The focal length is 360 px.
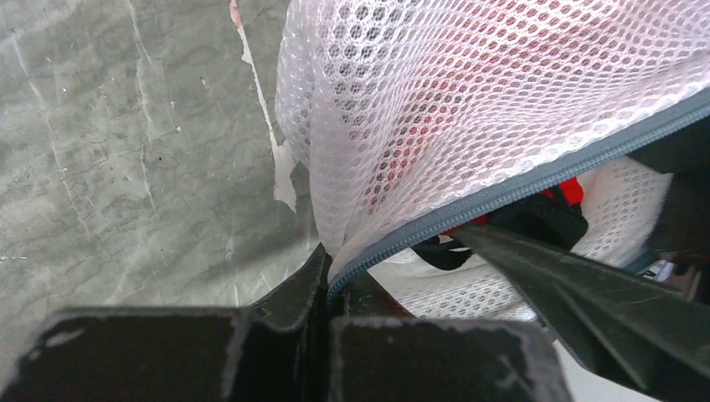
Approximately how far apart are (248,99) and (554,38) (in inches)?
4.19

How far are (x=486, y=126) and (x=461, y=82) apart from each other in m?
0.016

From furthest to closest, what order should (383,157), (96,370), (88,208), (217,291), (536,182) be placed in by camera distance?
(217,291), (88,208), (383,157), (536,182), (96,370)

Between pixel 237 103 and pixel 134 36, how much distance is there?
3.9 centimetres

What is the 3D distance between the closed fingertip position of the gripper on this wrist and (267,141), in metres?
0.053

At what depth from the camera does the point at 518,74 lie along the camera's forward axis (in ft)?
0.340

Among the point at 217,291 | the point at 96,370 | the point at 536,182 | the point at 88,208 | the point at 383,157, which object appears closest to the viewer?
the point at 96,370

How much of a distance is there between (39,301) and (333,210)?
0.113 m

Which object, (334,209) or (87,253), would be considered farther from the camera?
(87,253)

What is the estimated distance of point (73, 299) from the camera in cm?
13.3

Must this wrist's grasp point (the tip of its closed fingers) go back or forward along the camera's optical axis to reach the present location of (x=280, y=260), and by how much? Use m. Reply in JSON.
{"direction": "forward", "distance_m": 0.021}

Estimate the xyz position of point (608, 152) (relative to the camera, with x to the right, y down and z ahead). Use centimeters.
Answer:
(6.0, -1.2, 8.4)

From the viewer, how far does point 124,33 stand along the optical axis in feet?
0.382

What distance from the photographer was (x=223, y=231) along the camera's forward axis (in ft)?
0.502

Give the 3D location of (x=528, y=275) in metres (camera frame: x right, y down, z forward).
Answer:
(0.063, 0.026, 0.129)

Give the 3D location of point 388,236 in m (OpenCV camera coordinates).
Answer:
(0.009, 0.008, 0.092)

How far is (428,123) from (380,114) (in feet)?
0.053

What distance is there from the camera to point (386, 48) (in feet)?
0.296

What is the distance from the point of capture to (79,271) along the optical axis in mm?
131

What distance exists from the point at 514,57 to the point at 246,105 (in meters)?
0.097

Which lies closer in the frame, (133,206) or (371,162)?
(371,162)

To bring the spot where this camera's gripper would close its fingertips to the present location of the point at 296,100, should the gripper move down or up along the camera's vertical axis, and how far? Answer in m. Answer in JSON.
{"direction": "up", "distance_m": 0.048}

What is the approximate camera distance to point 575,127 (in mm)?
89

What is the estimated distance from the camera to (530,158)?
0.087 metres

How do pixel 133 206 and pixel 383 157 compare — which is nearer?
pixel 383 157

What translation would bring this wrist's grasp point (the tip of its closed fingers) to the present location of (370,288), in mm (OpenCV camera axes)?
(10, 4, -58)

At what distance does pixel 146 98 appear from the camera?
0.410 feet
